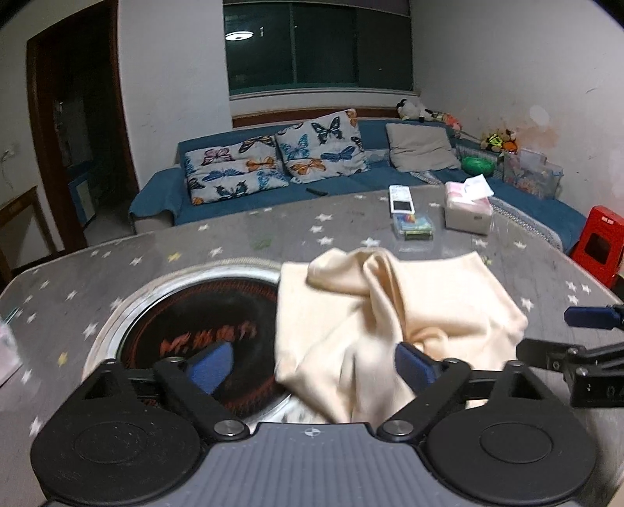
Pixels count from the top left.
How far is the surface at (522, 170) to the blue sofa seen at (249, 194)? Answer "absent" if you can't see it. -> approximately 6.0 ft
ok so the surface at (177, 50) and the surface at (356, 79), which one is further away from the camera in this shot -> the surface at (356, 79)
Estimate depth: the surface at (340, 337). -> approximately 0.8 ft
